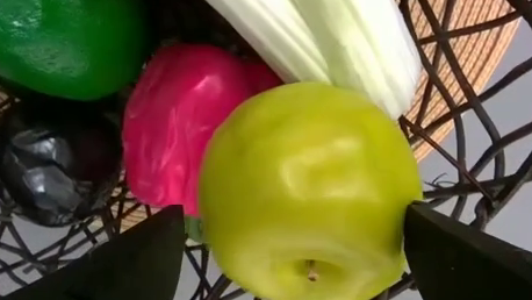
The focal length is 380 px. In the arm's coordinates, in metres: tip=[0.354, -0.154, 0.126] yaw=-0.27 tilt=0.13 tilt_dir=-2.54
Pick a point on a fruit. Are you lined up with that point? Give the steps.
Fruit: at (310, 184)
Where the gripper would land: (301, 223)
Gap right in the picture ≈ 0.002 m
Gap up in the picture ≈ 0.015 m
Picture right, in the arm's axes = (cos(yaw), sin(yaw)) = (cos(-0.27), sin(-0.27)) = (0.964, -0.267)
Picture up, in the arm's axes = (-sin(yaw), cos(yaw)) = (0.267, 0.964)
Move = gap right · picture right + gap up · picture up = 0.002 · (0.964, -0.267) + 0.015 · (0.267, 0.964) = (0.006, 0.014) m
Target = tip + move = (0.354, -0.154) + (0.006, 0.014) = (0.360, -0.140) m
Distance to move = √(0.006² + 0.014²) = 0.015 m
Lined up (within 0.02 m)? 0.015 < 0.02, so yes
